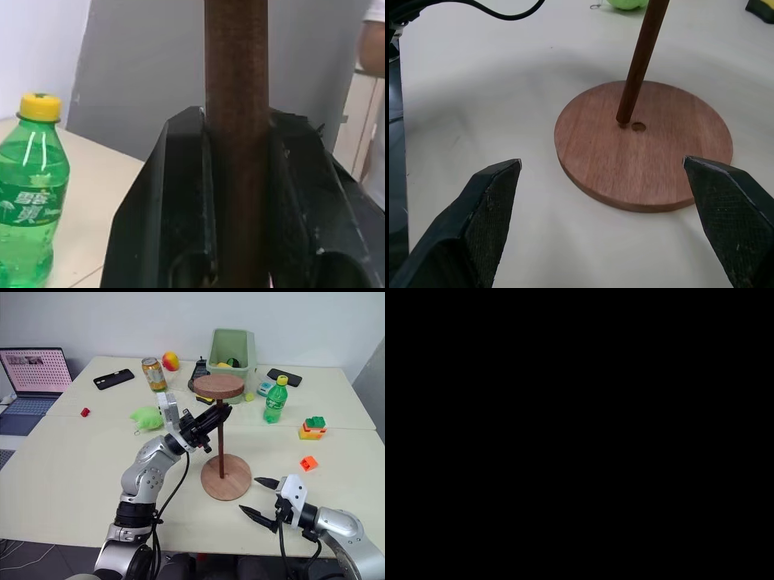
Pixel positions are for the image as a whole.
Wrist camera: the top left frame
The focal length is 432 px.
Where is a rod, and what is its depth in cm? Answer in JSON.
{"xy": [235, 37], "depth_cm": 8.1}
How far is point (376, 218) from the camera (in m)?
0.06
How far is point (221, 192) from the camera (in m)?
0.08
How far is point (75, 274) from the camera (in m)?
0.36
